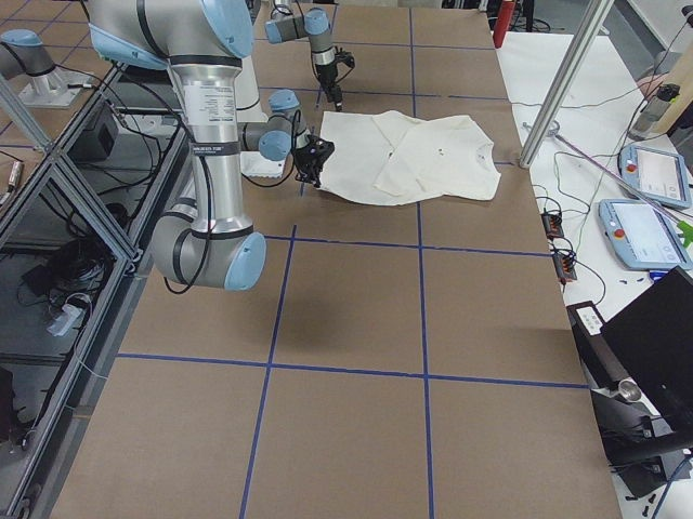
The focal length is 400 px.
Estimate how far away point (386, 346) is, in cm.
105.4
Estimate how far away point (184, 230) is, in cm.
78.6
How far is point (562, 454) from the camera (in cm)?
90.4
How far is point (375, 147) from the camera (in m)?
1.495
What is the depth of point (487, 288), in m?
1.157
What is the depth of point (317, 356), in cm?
103.7
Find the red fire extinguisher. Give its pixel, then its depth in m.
(500, 31), 2.061 m
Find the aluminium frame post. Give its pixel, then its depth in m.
(593, 20), 1.025 m
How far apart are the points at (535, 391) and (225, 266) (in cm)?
79.5
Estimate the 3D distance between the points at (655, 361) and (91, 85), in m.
2.227
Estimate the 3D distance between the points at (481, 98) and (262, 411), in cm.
147.6
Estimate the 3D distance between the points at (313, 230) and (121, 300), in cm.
137.2
